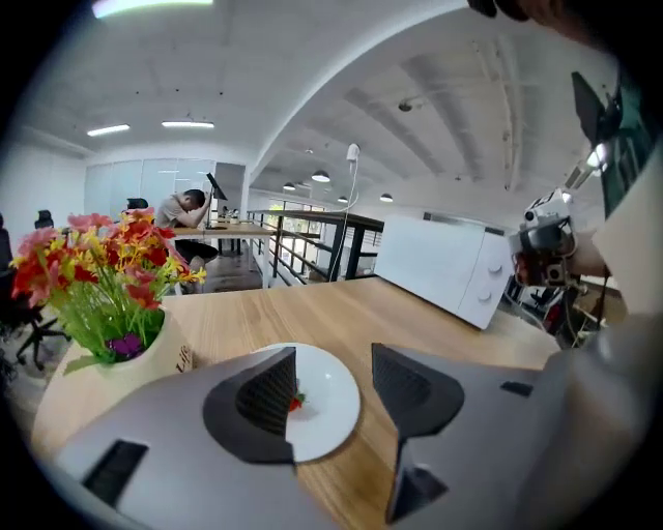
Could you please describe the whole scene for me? A two-jawed gripper reaches towards a round white plate with a small red item on it. A pot of red, pink and yellow flowers stands to the left, and a white box-shaped appliance with two knobs is to the right. In the background, a person sits with their head bowed near a black railing.
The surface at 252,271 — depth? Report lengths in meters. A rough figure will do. Around 2.4 metres
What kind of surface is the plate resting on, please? A light wooden tabletop
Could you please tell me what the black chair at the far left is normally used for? Sitting on
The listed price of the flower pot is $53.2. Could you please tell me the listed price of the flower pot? $53.2
